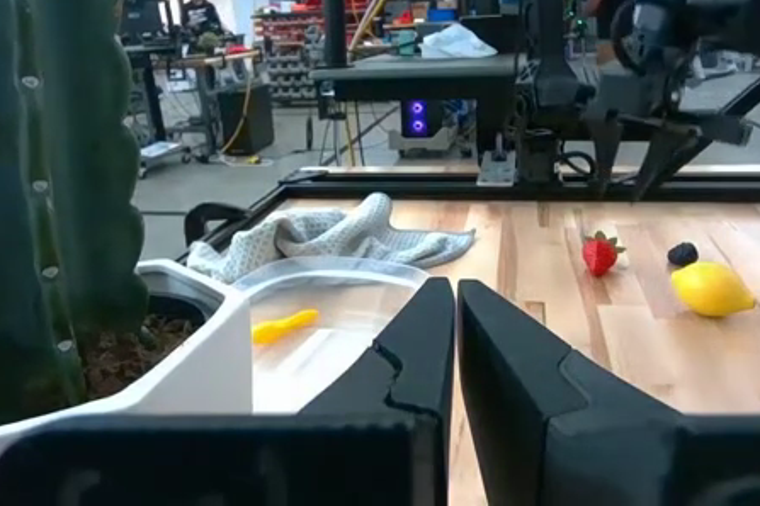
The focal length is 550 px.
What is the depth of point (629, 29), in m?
0.49
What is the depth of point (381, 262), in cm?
57.7
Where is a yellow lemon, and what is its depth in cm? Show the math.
Location: (711, 287)
Edge pixels: (681, 297), (742, 280)
Span in the image = sqrt((742 - 681)**2 + (297 - 280)**2) = 63 px
True span ~ 5.2 cm
Depth = focal length * true span / span in the image = 550 * 5.2 / 63 = 45.4 cm
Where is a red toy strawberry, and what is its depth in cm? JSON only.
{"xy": [601, 250], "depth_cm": 56.9}
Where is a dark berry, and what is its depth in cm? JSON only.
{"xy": [677, 250], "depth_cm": 58.3}
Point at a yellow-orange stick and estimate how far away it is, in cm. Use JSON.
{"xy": [269, 330], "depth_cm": 47.9}
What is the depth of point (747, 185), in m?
0.77
